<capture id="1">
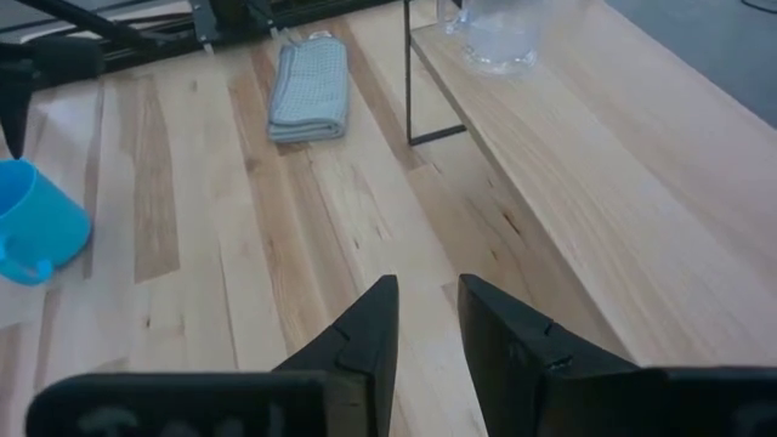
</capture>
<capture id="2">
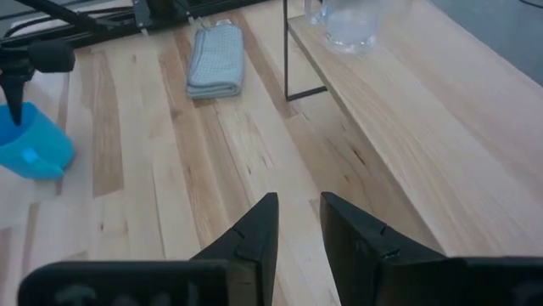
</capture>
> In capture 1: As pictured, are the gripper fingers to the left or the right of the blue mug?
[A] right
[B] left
[A] right
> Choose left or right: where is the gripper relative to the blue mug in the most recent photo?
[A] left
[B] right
[B] right
